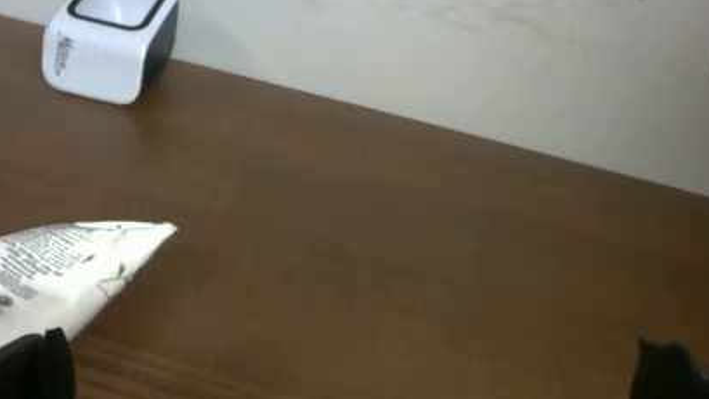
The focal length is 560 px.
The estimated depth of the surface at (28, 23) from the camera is 60 centimeters.
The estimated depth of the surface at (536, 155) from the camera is 64 centimeters.
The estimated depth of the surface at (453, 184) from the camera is 53 centimeters.
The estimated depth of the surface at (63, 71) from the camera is 49 centimeters.
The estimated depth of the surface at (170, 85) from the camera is 56 centimeters.
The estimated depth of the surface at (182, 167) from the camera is 45 centimeters.
